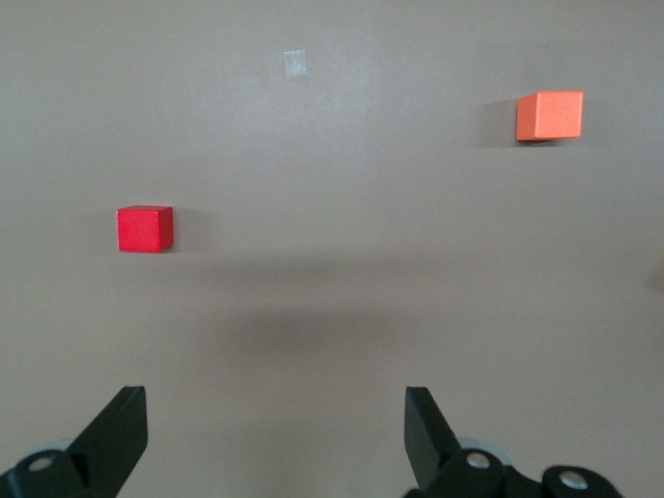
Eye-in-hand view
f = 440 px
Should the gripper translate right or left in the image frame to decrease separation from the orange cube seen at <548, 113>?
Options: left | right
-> right
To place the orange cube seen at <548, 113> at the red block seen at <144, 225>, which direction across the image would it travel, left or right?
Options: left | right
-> left
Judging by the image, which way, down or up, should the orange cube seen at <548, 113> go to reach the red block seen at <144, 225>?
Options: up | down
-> down
